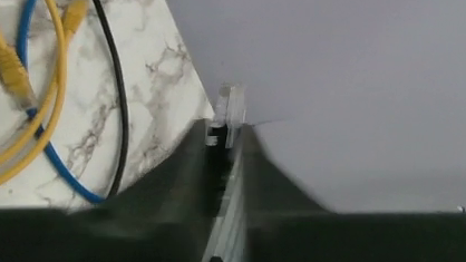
Question: Is the yellow plug at (13, 75) left or right of the gripper, and by how much? Roughly is fine. Say it as you would aloud.
Answer: Left one hundred forty-nine millimetres.

Question: From the tips of the fingers, how far forward along the approach axis is the yellow plug at (13, 75)? Roughly is fine. Say it as you would aloud.
Answer: One hundred five millimetres.

